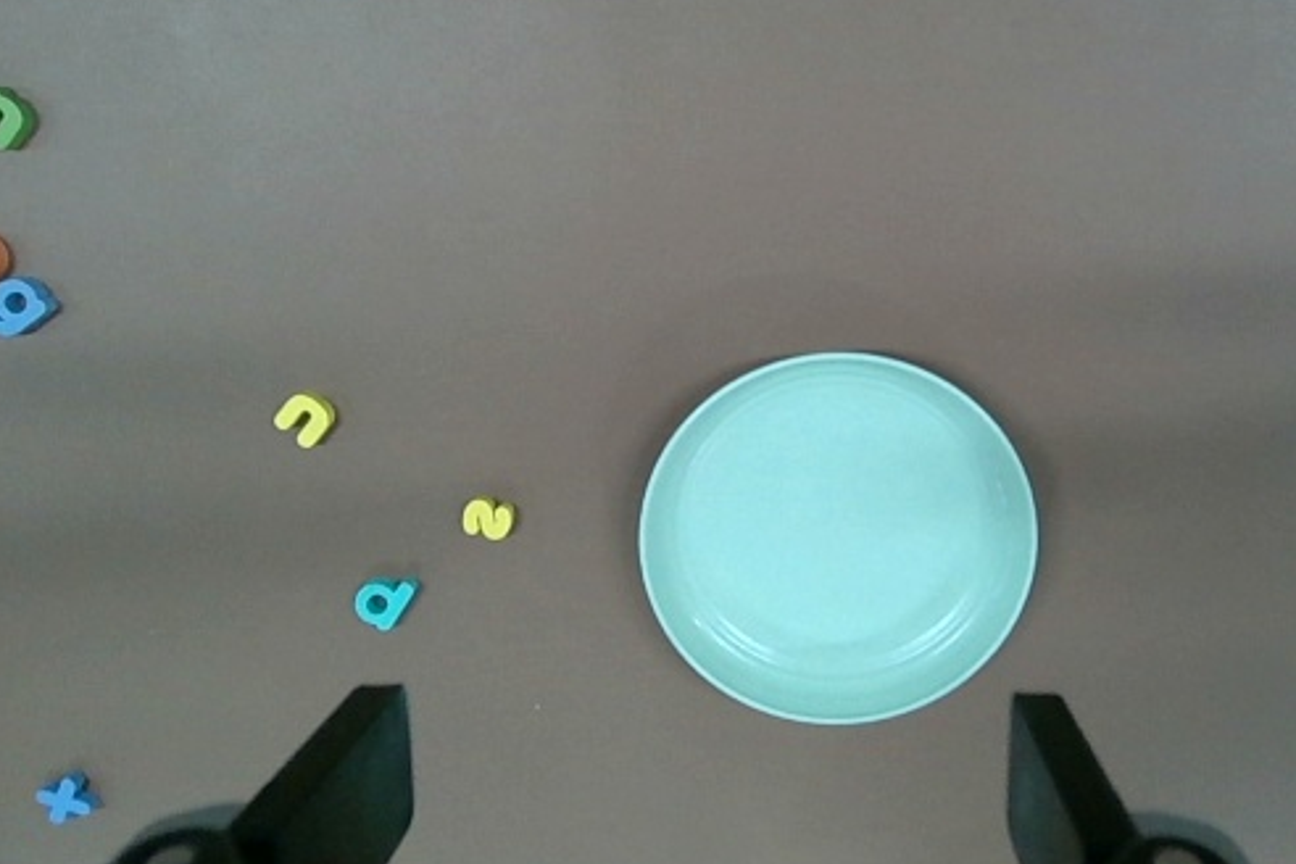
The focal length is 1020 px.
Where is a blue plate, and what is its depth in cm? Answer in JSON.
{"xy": [841, 512], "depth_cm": 52.5}
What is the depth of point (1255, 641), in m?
0.541
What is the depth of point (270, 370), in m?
0.516
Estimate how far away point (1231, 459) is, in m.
0.519
